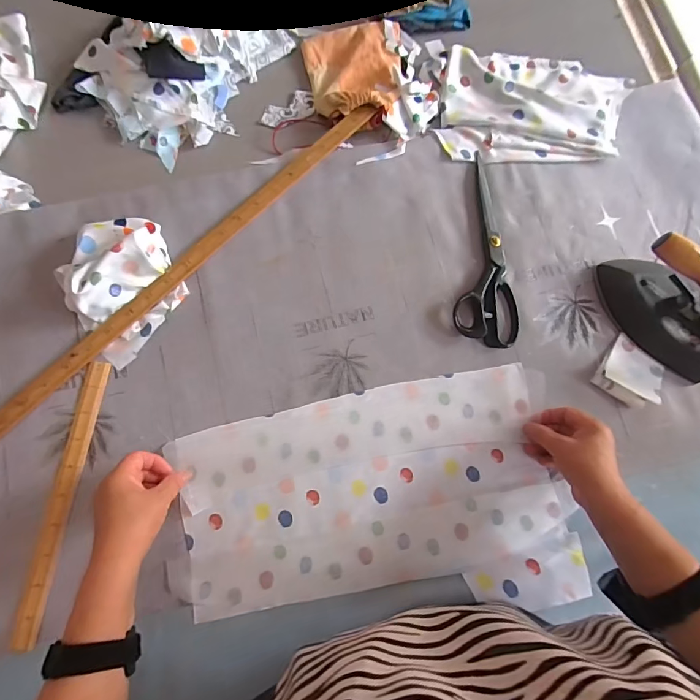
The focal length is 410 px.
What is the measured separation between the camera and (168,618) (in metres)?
0.48

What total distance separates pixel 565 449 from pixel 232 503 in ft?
1.32

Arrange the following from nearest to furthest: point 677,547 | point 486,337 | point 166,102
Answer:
point 677,547
point 486,337
point 166,102

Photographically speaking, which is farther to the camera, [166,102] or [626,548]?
[166,102]

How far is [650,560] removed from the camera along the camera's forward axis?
0.39 m

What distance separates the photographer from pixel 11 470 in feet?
1.69

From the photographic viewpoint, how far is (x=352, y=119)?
2.065 ft

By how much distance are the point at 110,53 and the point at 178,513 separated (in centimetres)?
68.5

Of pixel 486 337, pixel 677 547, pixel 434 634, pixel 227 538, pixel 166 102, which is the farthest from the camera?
pixel 166 102

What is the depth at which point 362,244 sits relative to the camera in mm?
595

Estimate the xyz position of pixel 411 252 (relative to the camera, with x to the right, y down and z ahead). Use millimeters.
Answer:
(89, -141, 596)

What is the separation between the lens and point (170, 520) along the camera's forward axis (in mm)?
505

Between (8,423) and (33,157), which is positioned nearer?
(8,423)

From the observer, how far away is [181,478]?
0.49 metres

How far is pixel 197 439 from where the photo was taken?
0.53 meters

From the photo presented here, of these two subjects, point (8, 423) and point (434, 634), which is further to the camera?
point (8, 423)

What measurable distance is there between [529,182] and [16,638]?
89.1cm

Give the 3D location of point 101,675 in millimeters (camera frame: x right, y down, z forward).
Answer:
(-209, 273, 346)

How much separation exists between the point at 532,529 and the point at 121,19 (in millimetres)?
960

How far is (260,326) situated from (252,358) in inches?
1.80

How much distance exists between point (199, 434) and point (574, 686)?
441 millimetres

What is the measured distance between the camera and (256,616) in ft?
1.59

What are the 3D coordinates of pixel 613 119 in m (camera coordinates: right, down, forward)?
(0.418, -0.366, 0.654)
